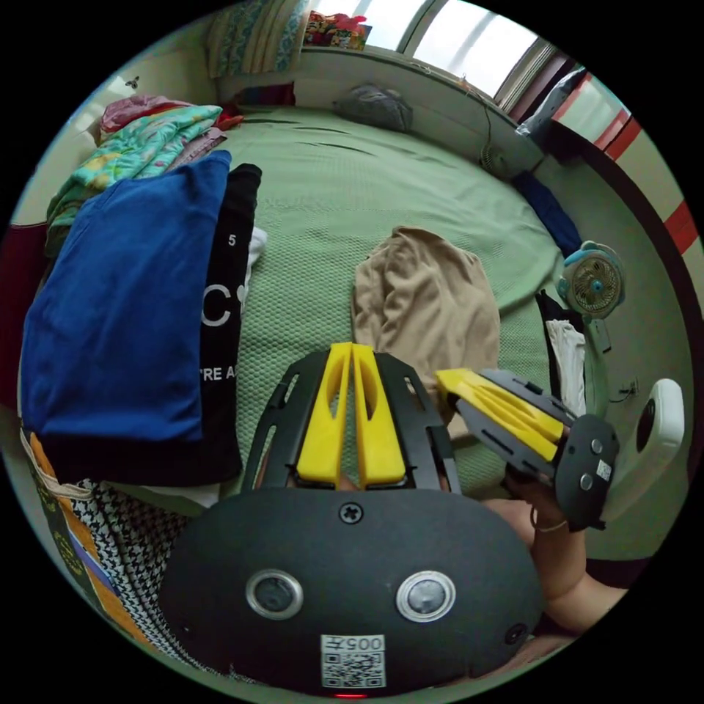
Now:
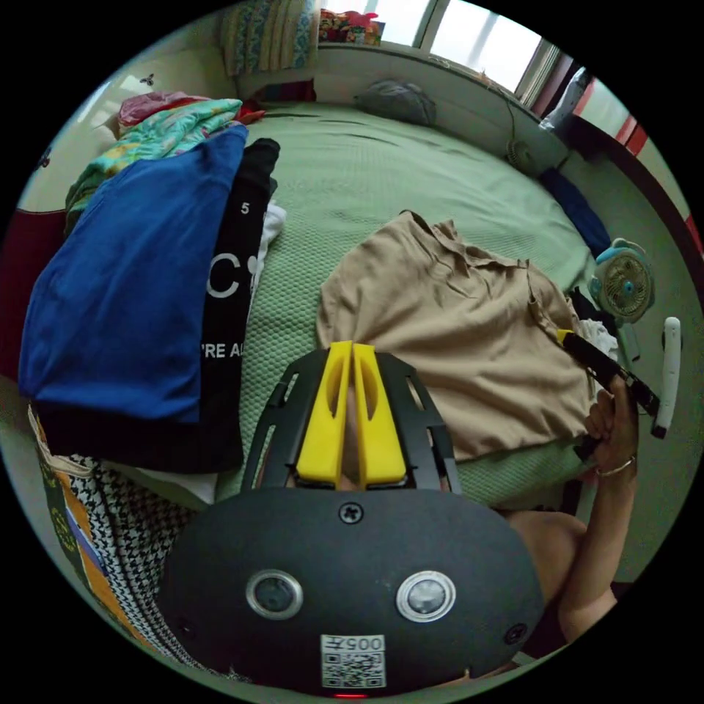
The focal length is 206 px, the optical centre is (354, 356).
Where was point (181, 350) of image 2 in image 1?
[183, 376]
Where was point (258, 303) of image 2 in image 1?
[245, 325]
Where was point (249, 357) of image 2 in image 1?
[241, 375]
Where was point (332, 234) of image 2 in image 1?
[311, 254]
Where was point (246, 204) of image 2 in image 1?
[232, 236]
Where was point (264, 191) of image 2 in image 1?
[248, 221]
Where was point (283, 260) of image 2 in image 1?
[266, 282]
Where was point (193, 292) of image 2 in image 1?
[190, 323]
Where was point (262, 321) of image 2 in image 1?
[250, 341]
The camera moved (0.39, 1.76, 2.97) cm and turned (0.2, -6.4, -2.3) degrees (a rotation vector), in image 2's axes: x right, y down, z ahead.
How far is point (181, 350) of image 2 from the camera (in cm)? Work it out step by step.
In image 1: (183, 376)
Lens distortion: too large to triangulate
Estimated depth ≈ 13.0 cm
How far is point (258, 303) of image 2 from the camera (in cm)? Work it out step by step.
In image 1: (245, 325)
Lens distortion: too large to triangulate
Estimated depth ≈ 21.6 cm
